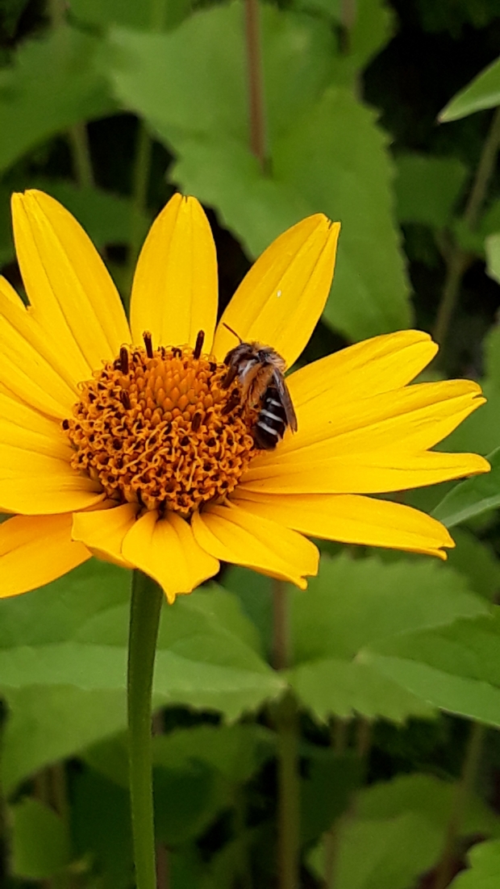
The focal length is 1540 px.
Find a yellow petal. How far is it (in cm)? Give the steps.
Location: (365, 473)
Endpoints: (240, 482), (488, 464)
Size in pixels = sqrt((488 - 240)^2 + (482 - 464)^2) = 249 px
Actual size ≈ 2.3 cm
Depth = focal length * actual size / size in pixels = 1540 * 2.3 / 249 = 14.2 cm
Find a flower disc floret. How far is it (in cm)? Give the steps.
Location: (161, 428)
Endpoints: (75, 412), (254, 446)
Size in pixels = sqrt((254 - 75)^2 + (446 - 412)^2) = 182 px
Actual size ≈ 1.8 cm
Depth = focal length * actual size / size in pixels = 1540 * 1.8 / 182 = 15.2 cm
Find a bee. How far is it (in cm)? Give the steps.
Location: (262, 390)
Endpoints: (227, 324), (281, 439)
Size in pixels = sqrt((281 - 227)^2 + (439 - 324)^2) = 127 px
Actual size ≈ 1.3 cm
Depth = focal length * actual size / size in pixels = 1540 * 1.3 / 127 = 15.8 cm
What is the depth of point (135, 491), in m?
0.146
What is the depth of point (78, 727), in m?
0.181
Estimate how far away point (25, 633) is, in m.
0.154
